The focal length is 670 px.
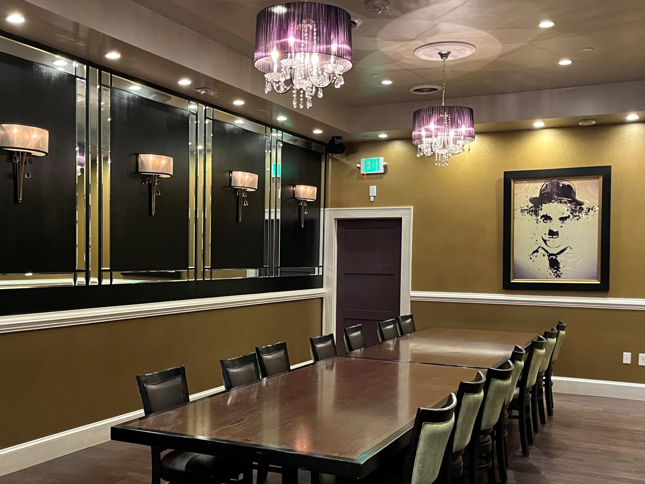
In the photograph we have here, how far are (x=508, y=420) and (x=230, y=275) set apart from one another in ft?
10.3

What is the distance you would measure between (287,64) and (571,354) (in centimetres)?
568

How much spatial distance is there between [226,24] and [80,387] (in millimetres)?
3062

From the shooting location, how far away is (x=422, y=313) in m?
8.74

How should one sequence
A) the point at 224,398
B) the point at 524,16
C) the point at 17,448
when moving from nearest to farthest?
the point at 224,398 < the point at 17,448 < the point at 524,16

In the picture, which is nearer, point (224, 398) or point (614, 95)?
point (224, 398)

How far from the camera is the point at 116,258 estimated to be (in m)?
5.48

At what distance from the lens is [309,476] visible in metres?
4.76

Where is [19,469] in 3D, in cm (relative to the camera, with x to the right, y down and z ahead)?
(-211, 158, 447)

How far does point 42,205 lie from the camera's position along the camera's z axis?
4.77m

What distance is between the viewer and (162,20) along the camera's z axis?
203 inches

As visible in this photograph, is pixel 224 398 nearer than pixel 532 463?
Yes

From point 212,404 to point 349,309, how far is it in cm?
594

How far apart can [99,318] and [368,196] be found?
185 inches

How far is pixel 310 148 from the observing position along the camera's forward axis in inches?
349

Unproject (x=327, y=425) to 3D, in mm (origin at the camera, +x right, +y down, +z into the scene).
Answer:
(24, 848, 3091)

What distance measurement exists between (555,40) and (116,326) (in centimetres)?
437

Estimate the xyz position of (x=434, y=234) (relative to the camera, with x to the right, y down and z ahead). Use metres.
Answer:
(1.40, -0.09, 8.67)

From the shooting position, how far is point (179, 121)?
20.4 feet

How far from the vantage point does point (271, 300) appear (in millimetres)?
7837

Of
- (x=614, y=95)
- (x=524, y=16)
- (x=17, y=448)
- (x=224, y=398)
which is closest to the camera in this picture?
(x=224, y=398)

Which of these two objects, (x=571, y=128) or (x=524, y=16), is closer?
(x=524, y=16)

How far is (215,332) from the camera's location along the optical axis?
6797 mm
